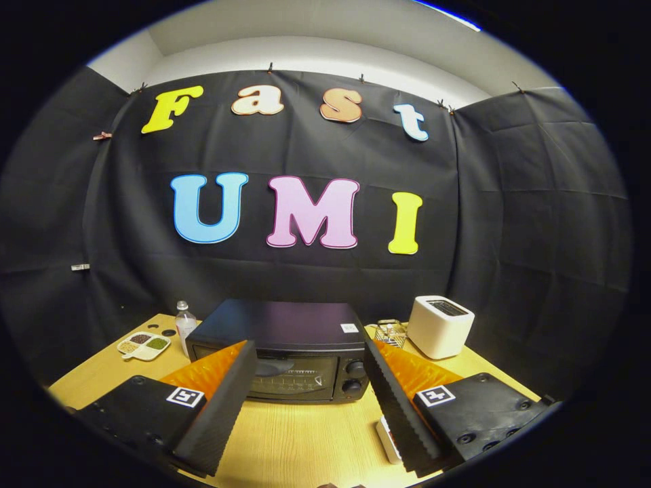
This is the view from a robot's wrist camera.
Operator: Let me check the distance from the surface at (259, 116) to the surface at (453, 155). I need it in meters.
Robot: The real-world distance between the surface at (259, 116) and the surface at (453, 155) is approximately 1.102 m.
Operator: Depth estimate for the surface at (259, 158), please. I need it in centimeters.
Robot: The surface at (259, 158) lies at roughly 84.4 cm from the camera.
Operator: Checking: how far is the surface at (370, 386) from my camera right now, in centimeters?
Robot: The camera sees the surface at (370, 386) at a depth of 40.5 cm.
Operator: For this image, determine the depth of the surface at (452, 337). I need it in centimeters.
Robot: Relative to the camera, the surface at (452, 337) sits at a depth of 48.0 cm.
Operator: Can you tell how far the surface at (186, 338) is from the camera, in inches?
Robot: From where the picture was taken, the surface at (186, 338) is about 11.3 in away.
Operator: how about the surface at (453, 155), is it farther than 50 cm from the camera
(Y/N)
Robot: Y
